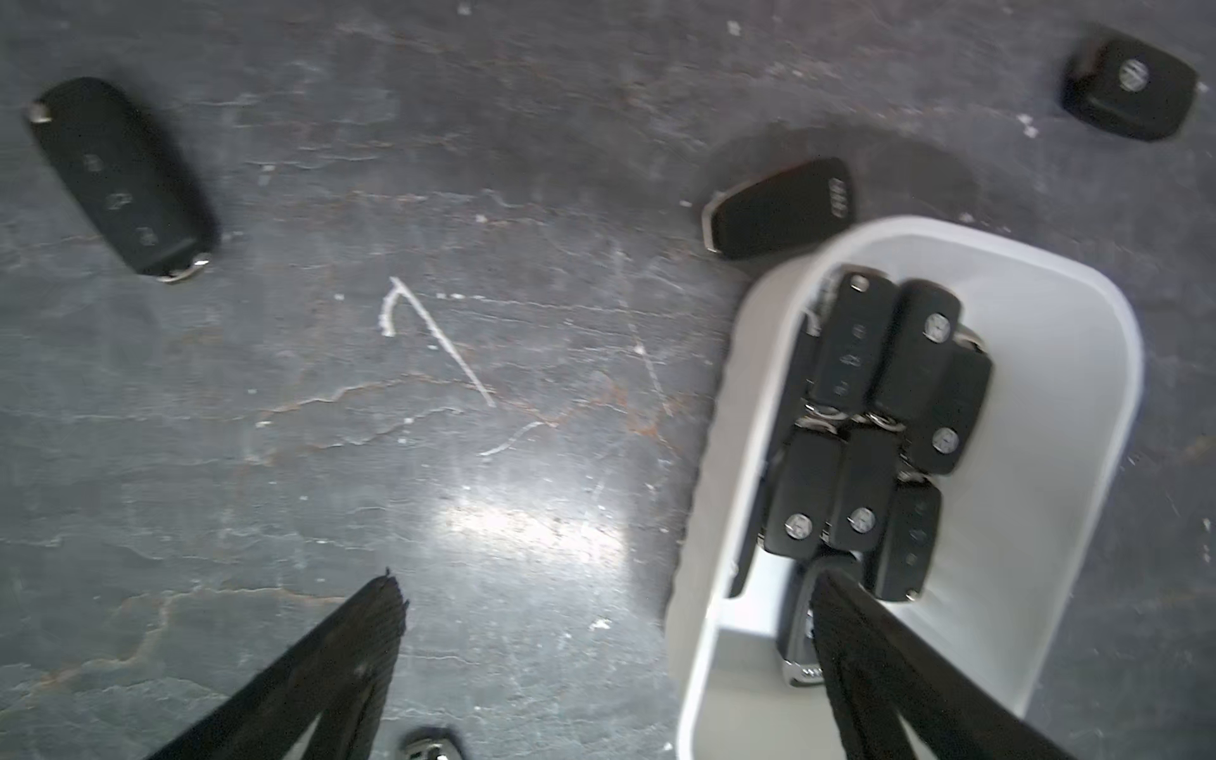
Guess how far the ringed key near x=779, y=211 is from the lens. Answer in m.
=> It's 0.190 m away.
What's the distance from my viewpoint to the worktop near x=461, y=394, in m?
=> About 0.202 m from the camera.
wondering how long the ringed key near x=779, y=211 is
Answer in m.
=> close to 0.069 m
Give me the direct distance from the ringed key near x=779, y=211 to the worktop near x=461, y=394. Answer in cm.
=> Looks like 16.6 cm.
